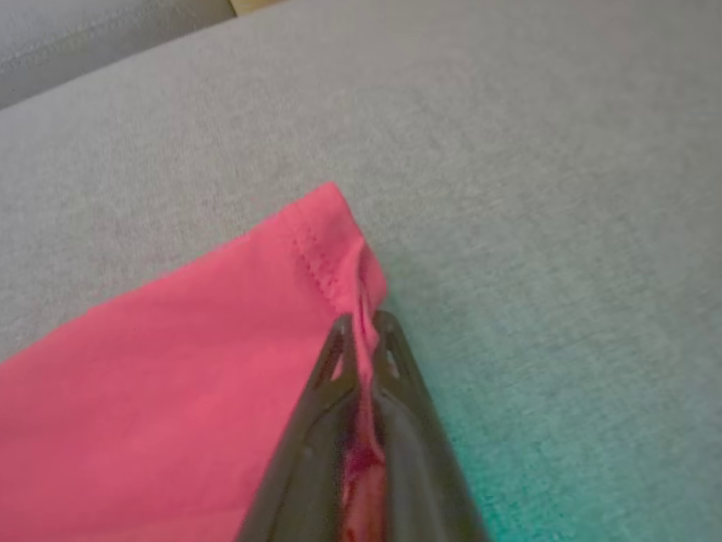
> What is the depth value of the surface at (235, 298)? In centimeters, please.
12.5cm
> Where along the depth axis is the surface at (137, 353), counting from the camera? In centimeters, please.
13.1cm
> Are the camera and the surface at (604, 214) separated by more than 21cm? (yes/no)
No
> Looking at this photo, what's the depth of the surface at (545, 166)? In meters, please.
0.160m
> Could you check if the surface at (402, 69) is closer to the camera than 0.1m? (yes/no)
No
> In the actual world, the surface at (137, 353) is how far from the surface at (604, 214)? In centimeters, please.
16.3cm
